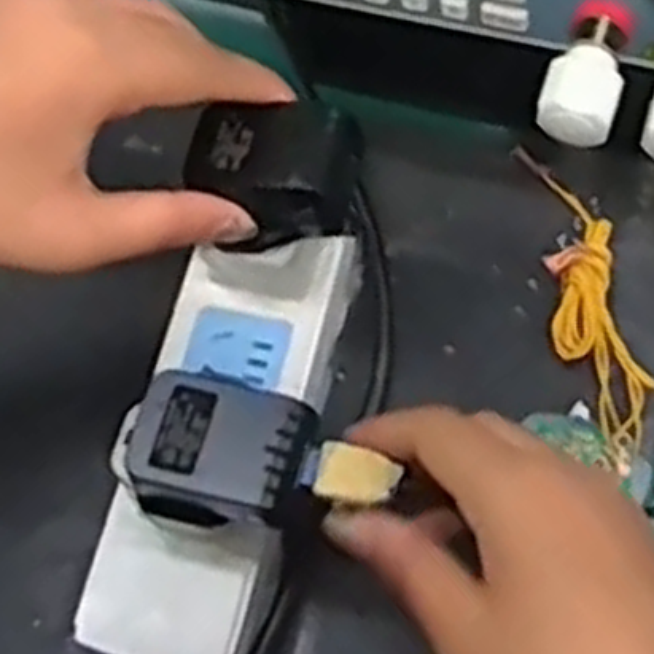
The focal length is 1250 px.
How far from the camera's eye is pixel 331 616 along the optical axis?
42.7cm

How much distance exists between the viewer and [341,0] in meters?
0.39

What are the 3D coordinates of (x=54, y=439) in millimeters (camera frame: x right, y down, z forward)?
(-97, 40, 464)

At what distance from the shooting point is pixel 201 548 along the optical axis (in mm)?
409

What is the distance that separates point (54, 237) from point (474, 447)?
0.13m

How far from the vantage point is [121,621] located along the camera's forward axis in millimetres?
406

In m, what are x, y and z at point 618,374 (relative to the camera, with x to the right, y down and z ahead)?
(0.104, 0.017, 0.442)

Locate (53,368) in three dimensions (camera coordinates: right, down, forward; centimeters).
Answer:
(-9.9, 1.4, 47.2)

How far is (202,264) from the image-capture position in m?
0.45

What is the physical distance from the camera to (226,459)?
1.195 feet

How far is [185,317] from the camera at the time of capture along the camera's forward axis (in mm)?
443

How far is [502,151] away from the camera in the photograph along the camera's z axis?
1.600 feet

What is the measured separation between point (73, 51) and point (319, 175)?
8.0cm

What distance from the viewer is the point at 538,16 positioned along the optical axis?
362 millimetres

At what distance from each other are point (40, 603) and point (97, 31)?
0.20 meters

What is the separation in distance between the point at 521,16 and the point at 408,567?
163 mm

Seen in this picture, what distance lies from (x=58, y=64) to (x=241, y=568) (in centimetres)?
17.1
